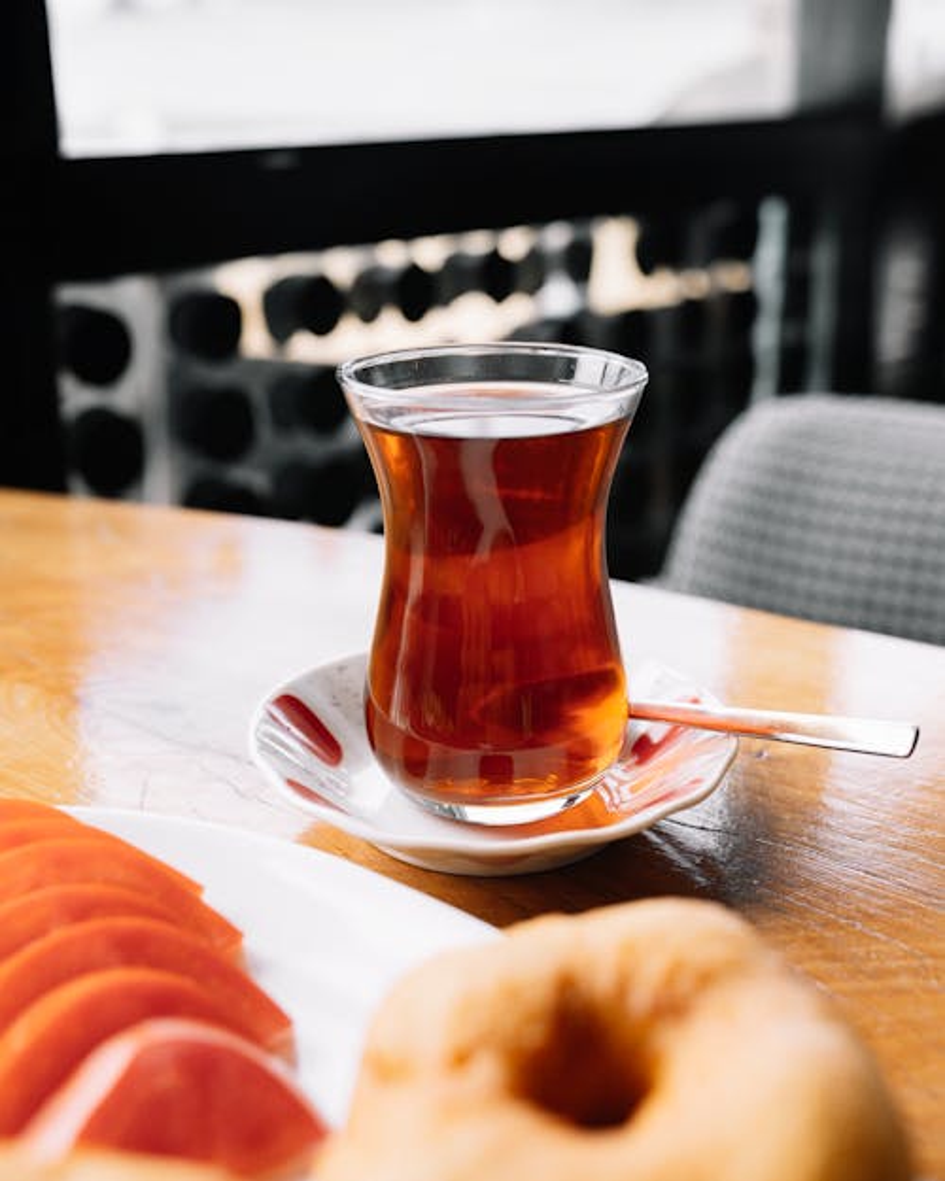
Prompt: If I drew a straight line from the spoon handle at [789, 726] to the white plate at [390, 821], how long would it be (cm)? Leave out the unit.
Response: 8.6

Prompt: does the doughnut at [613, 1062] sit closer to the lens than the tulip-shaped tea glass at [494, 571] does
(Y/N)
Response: Y

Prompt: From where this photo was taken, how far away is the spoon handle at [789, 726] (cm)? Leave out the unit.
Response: 47.4

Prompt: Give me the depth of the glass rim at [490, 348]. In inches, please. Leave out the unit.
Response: 19.4

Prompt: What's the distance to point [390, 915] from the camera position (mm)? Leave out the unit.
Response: 419

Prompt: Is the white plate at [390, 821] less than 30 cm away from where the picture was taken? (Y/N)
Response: N

